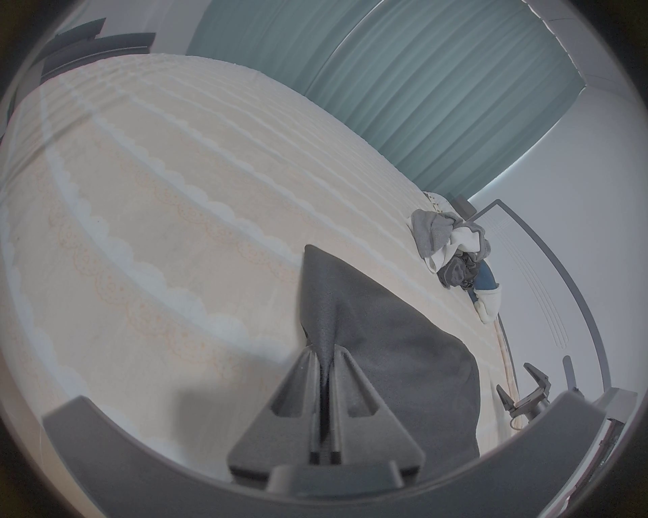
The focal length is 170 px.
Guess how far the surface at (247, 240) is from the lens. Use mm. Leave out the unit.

130

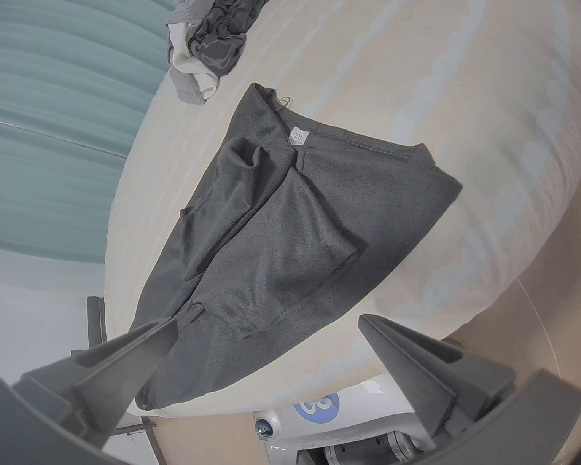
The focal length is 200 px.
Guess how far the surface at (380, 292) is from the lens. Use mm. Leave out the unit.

106

